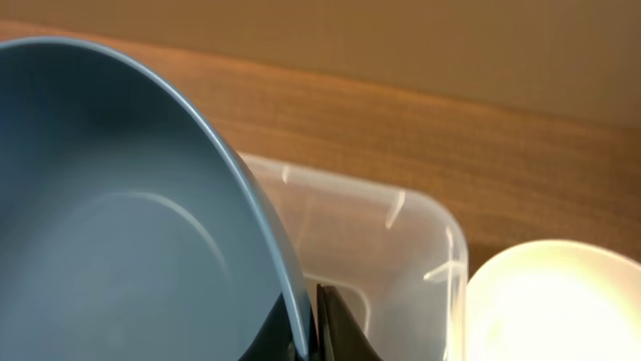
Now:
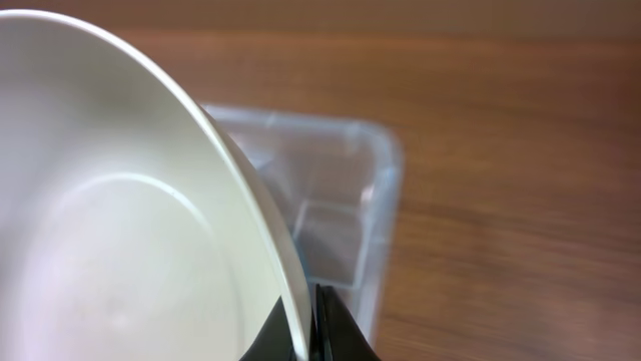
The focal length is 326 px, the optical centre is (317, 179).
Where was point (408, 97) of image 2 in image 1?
[409, 155]
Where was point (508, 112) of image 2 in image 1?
[512, 184]
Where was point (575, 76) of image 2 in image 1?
[569, 154]
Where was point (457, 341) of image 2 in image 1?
out of view
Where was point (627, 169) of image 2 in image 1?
[632, 257]
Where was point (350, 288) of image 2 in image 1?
out of view
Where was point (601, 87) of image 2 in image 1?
[594, 168]
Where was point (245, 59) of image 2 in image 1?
[224, 89]
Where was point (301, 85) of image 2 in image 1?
[290, 127]
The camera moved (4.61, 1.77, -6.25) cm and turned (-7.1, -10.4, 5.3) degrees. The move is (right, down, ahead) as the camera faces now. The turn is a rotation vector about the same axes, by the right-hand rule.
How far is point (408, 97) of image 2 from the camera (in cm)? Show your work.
In image 1: (409, 155)
Lens distortion: small
Corrected for the turn = (409, 155) rotated by (7.1, 10.4, -5.3) degrees = (475, 98)
Shift in x = 475 - 408 = 67 px
Pixels from centre = 475 - 317 = 158 px
Depth = (focal length * move right - pixels from centre * move ahead) / shift = (326 * 4.61 - 158 * (-6.25)) / 67 = (1502.86 - (-987.5)) / 67 = 2490.36 / 67 = 37.2 cm
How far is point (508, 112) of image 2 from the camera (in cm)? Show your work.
In image 1: (512, 184)
Lens distortion: small
Corrected for the turn = (512, 184) rotated by (7.1, 10.4, -5.3) degrees = (603, 117)
Shift in x = 603 - 508 = 95 px
Pixels from centre = 603 - 317 = 286 px
Depth = (focal length * move right - pixels from centre * move ahead) / shift = (326 * 4.61 - 286 * (-6.25)) / 95 = (1502.86 - (-1787.5)) / 95 = 3290.36 / 95 = 34.6 cm
